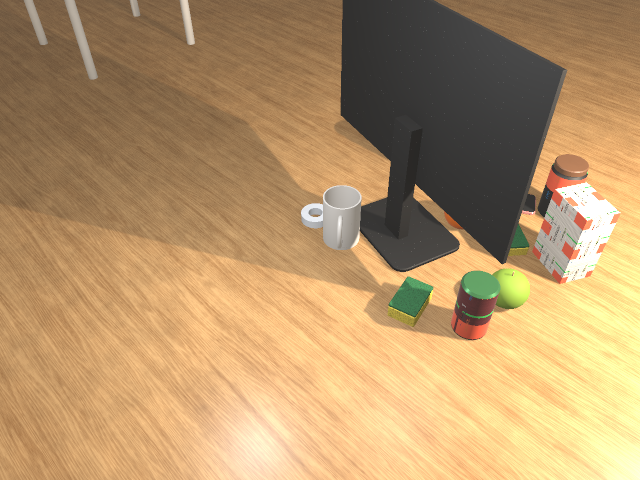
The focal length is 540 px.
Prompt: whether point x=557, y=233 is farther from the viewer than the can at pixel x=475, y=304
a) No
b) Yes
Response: b

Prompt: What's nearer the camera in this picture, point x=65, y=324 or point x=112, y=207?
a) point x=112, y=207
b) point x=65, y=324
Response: b

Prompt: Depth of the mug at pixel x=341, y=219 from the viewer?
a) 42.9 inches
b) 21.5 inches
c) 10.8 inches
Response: a

